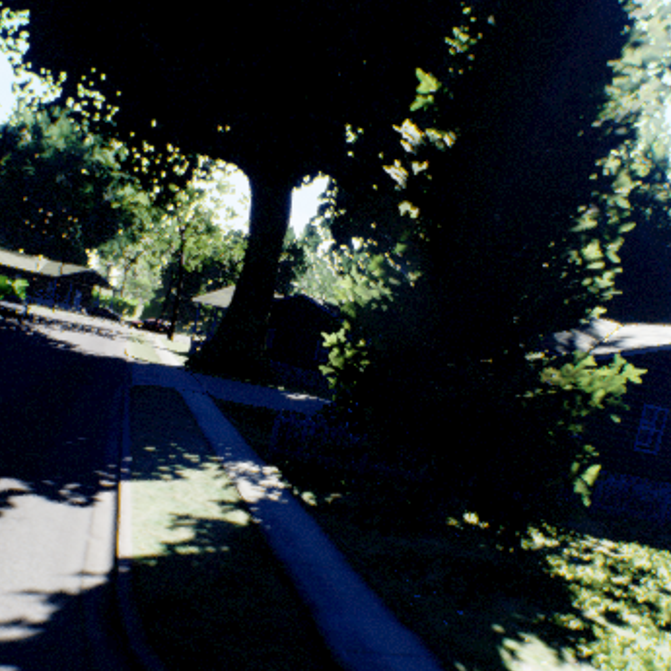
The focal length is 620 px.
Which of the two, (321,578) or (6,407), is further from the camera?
(6,407)

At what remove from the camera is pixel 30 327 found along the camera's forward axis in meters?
40.3

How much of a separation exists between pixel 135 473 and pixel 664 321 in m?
44.1

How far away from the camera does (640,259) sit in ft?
147

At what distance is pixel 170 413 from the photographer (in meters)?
18.2

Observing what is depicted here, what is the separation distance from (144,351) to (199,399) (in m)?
20.4

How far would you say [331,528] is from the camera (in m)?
10.7

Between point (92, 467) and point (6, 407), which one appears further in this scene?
point (6, 407)

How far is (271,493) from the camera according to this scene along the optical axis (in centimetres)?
1170

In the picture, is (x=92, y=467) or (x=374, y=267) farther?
(x=374, y=267)

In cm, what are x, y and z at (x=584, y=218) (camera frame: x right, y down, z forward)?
(437, -203, 1149)

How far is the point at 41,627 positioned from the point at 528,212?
10.6 meters

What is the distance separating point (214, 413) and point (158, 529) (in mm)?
12240

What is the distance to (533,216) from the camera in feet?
37.8

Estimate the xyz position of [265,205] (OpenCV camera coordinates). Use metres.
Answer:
(-4.57, -8.15, 39.79)

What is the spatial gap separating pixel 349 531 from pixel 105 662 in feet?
20.2

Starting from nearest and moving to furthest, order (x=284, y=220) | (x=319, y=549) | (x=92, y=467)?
(x=319, y=549)
(x=92, y=467)
(x=284, y=220)

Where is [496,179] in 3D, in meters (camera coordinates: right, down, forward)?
(2.91, -2.80, 11.77)

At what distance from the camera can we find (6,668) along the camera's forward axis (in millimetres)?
4614

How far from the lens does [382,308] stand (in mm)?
12599

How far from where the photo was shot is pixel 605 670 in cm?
752

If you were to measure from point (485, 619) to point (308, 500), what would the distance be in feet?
15.6

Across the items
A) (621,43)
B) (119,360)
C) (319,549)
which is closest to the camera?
(319,549)
